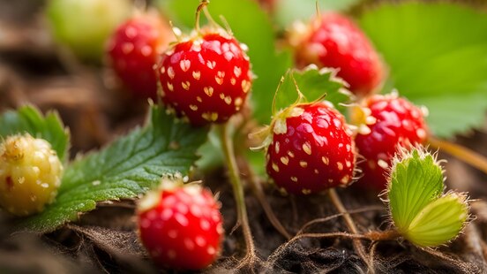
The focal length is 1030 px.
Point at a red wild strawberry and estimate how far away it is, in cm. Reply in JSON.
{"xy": [206, 75], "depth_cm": 13.1}
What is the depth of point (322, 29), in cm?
15.2
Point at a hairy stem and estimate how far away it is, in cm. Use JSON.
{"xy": [236, 190], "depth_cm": 13.9}
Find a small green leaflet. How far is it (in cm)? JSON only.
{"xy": [123, 169], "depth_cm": 13.8}
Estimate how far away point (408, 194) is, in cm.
13.0
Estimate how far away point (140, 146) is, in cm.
14.0
